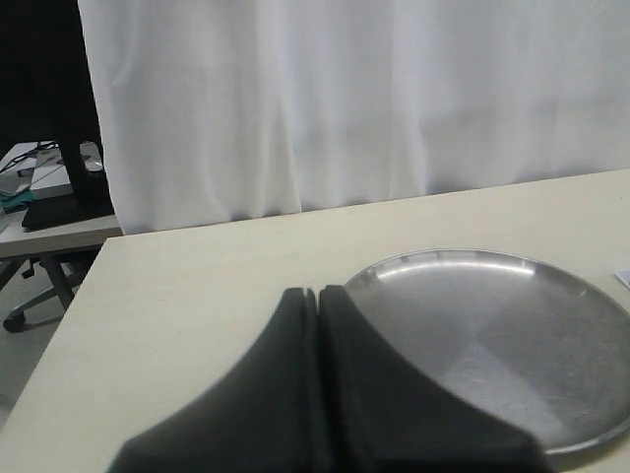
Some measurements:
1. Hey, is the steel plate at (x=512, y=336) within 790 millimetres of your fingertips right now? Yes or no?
Yes
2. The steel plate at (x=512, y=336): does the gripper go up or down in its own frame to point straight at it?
Down
